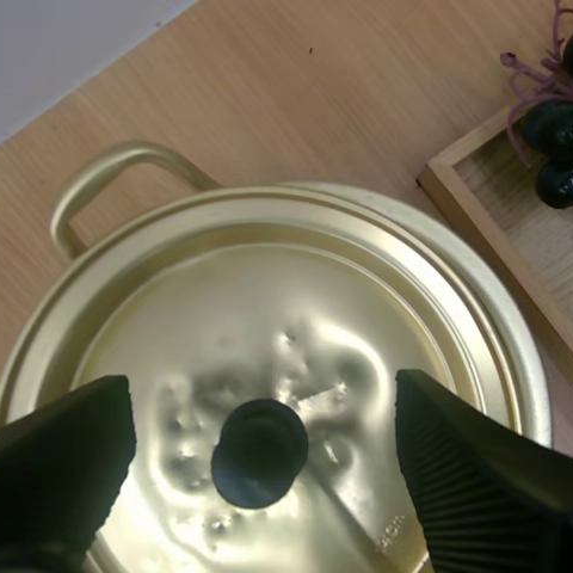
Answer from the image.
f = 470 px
the black knob grasp width = 1.0 inches
distant one of the lid, the black knob = the lid
